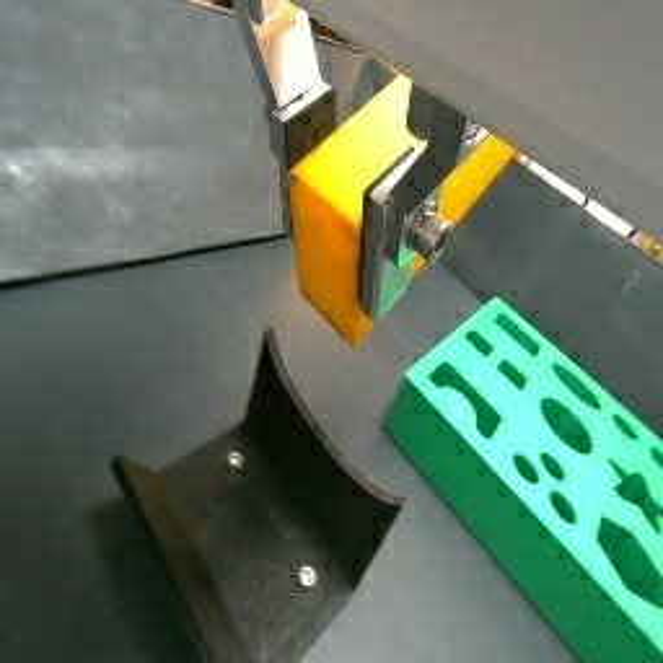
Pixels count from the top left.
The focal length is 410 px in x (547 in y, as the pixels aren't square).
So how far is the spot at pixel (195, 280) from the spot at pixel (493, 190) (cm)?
43.0
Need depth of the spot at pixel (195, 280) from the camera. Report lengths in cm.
40.0
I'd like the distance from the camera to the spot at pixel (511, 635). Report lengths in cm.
28.1
